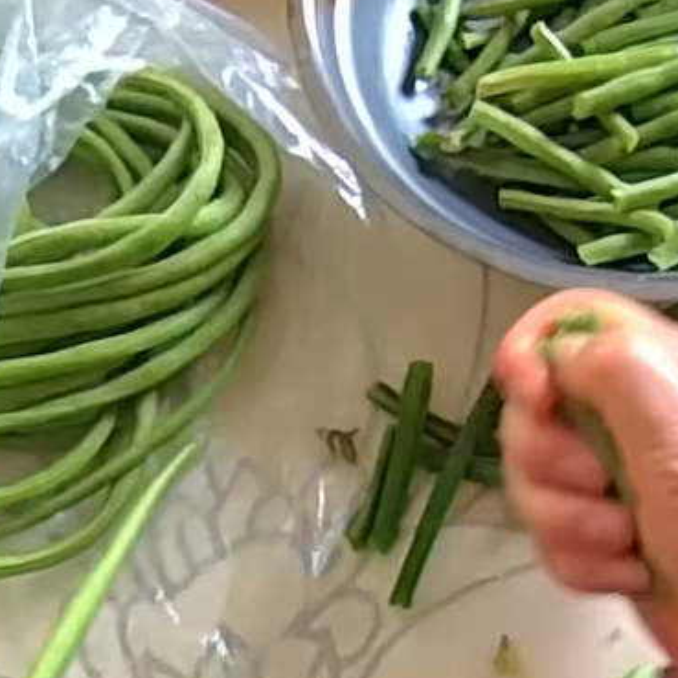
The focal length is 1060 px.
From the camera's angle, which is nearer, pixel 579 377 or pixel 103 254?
pixel 579 377

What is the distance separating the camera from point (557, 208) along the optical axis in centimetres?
35.7

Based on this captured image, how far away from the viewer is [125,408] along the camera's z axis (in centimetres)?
35.9

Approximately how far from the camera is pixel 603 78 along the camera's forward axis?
353 millimetres

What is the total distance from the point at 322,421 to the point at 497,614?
0.09m

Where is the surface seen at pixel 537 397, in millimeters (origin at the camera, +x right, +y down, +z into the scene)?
(53, 16, 279)

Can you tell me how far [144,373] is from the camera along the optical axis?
1.144ft

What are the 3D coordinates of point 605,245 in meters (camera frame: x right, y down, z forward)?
(0.088, -0.031, 0.346)

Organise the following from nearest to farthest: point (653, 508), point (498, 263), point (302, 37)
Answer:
point (653, 508) < point (498, 263) < point (302, 37)

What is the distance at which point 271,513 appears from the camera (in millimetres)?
355

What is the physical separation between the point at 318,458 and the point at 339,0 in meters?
0.16

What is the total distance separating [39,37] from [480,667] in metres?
0.24

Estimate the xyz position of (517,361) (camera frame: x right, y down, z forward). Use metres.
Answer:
(0.048, 0.006, 0.282)

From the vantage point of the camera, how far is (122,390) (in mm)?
349

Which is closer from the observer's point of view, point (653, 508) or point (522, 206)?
point (653, 508)

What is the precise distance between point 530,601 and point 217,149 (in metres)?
0.17

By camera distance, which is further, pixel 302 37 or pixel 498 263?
pixel 302 37

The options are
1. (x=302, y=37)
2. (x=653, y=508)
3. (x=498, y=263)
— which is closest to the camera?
(x=653, y=508)

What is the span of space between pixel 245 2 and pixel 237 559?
213 mm

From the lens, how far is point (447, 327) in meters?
0.37

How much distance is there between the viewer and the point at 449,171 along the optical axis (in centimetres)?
37.6

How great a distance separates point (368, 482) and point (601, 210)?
0.12 meters

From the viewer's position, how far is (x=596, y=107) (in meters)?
0.35
